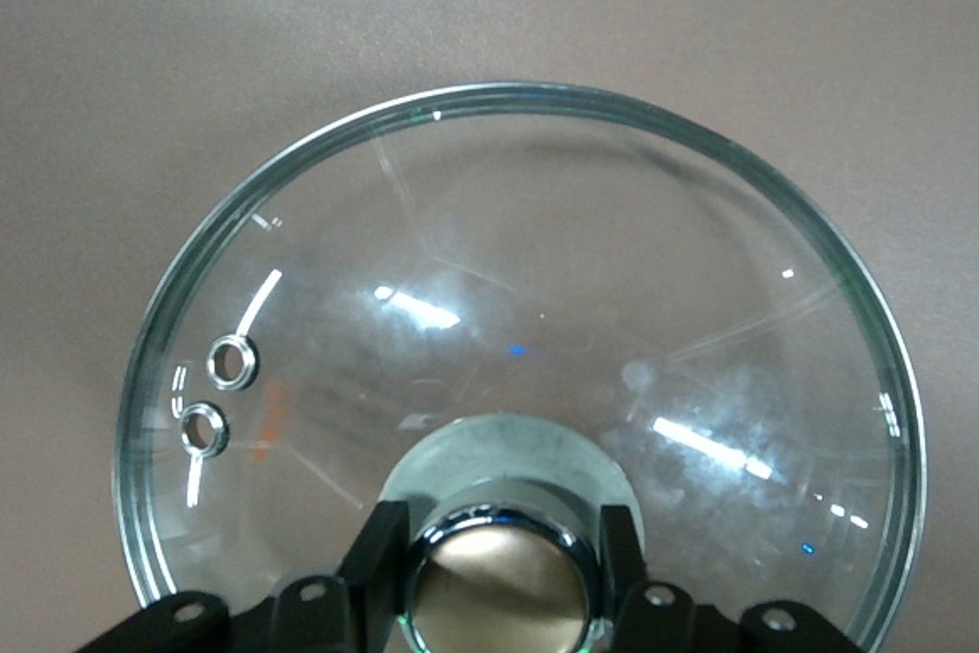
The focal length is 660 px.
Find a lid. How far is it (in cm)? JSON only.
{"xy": [562, 255], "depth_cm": 20.2}
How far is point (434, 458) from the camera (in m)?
0.161
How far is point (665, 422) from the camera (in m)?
0.205
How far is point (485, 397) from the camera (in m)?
0.206
